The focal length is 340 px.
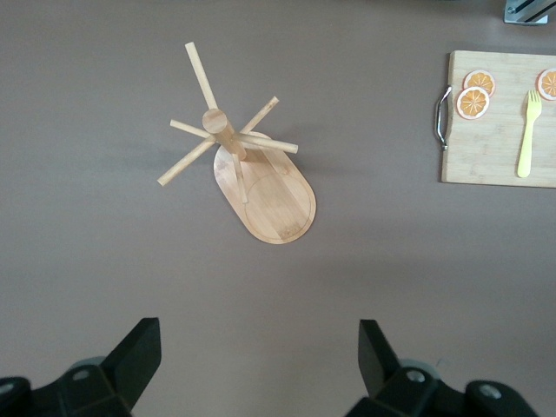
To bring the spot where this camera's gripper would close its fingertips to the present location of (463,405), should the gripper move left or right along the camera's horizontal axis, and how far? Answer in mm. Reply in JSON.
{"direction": "right", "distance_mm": 64}

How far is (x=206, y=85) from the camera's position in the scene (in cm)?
35.1

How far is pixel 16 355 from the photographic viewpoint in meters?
0.620

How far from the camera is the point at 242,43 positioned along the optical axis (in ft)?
1.979

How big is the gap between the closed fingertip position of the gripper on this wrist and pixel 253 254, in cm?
46.4

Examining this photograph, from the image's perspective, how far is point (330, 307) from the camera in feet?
2.093

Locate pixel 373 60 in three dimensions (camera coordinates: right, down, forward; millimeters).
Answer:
(169, -278, 613)

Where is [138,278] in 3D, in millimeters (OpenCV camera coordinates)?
(-263, 122, 620)

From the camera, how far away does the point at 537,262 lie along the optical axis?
2.131ft

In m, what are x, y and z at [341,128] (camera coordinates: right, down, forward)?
(0.112, -0.154, 0.618)

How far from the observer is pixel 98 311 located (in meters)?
0.622

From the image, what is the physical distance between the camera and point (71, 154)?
602 mm

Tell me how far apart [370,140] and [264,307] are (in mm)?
370

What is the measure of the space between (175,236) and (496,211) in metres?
0.610

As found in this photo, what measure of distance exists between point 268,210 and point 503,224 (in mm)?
451

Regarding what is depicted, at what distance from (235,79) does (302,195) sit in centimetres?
24.1

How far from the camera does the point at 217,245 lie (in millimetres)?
622

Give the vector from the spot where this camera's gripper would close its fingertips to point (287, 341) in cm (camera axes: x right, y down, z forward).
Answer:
(2.3, 18.4, 47.5)

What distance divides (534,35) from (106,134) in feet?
2.647

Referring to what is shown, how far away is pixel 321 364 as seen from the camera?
644 mm

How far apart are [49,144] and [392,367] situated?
68.6 cm

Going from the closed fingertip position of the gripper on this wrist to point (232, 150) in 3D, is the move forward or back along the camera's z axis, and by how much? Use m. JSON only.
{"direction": "forward", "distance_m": 0.293}
